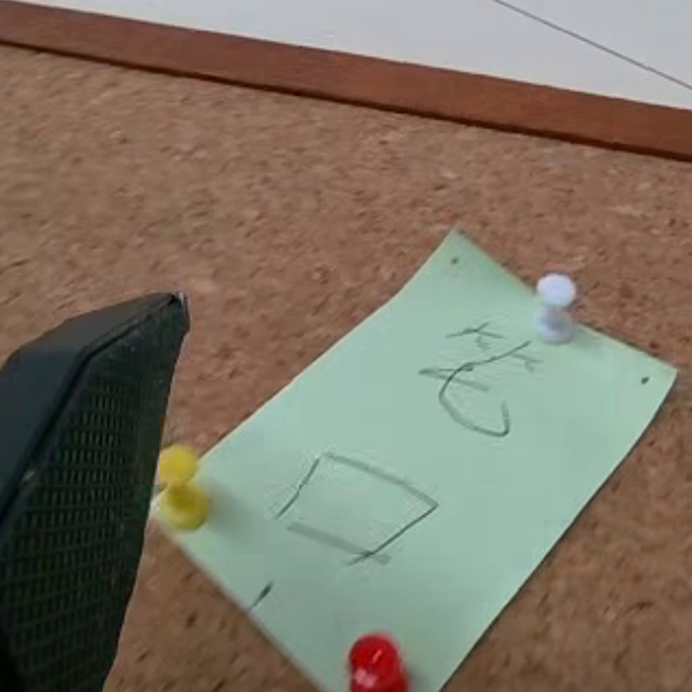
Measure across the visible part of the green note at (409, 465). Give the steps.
Real size: about 5.0 cm
Endpoints: (298, 377), (537, 566)
Size in pixels = sqrt((537 - 298)^2 + (566 - 377)^2) = 305 px
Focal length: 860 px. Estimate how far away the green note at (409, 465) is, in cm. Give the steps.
Depth = focal length * real size / size in pixels = 860 * 5.0 / 305 = 14.1 cm
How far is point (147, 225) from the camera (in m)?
0.171
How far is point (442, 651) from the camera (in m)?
0.116
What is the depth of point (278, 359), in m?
0.150
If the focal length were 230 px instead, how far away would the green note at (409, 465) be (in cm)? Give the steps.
Depth = focal length * real size / size in pixels = 230 * 5.0 / 305 = 3.8 cm
